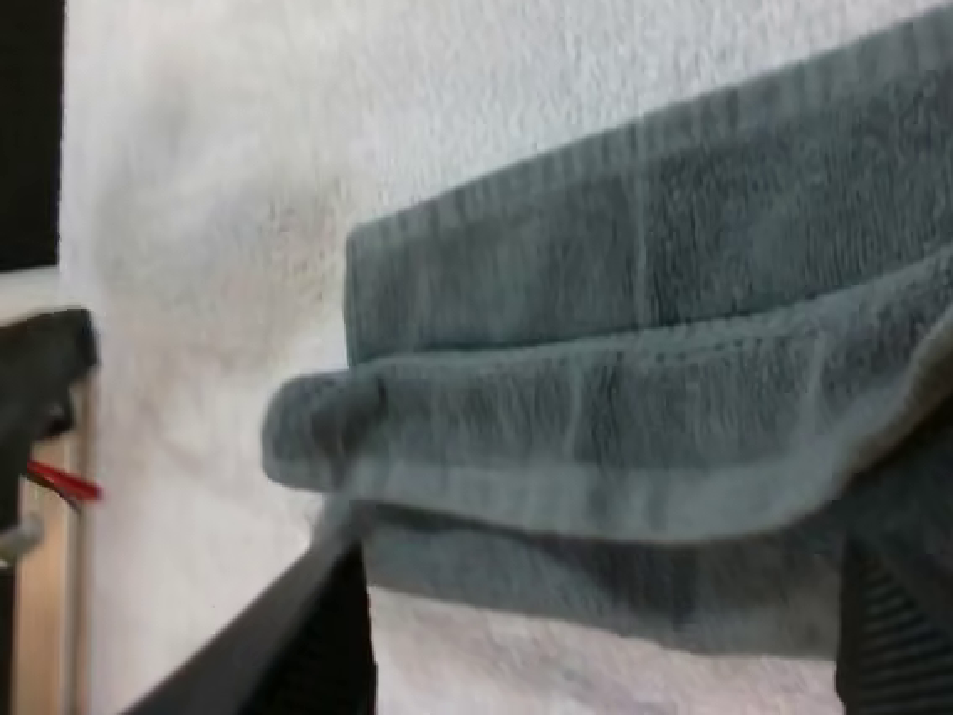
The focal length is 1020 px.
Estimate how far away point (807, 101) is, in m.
0.249
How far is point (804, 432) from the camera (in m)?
0.235
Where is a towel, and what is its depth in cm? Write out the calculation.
Location: (640, 346)
Opposite edges: (635, 125), (831, 654)
Span in the image = √((831 − 635)² + (654 − 125)²) = 564 px
Actual span ≈ 14.7 cm
Distance = focal length × actual span / span in the image = 1020 × 14.7 / 564 = 26.6 cm
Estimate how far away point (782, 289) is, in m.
0.252
